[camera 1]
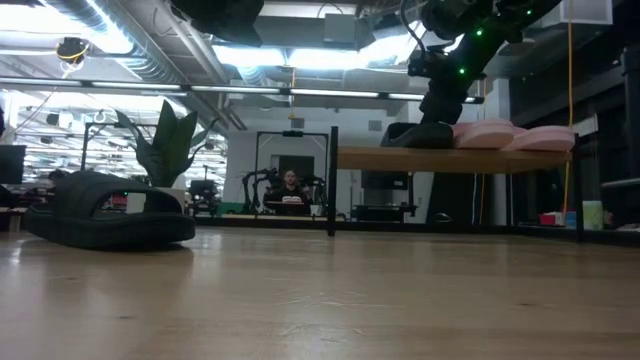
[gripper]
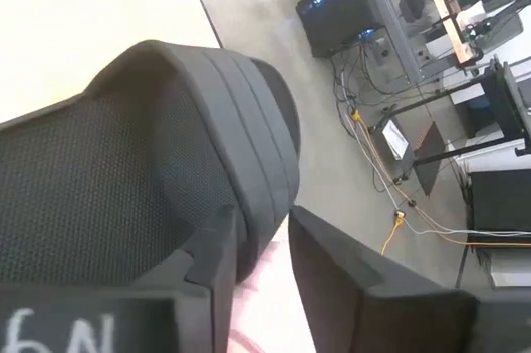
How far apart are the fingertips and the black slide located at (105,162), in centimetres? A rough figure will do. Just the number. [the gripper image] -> 6
